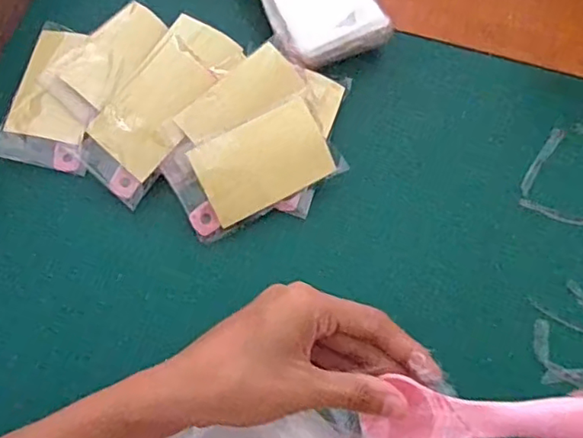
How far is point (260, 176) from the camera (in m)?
0.399
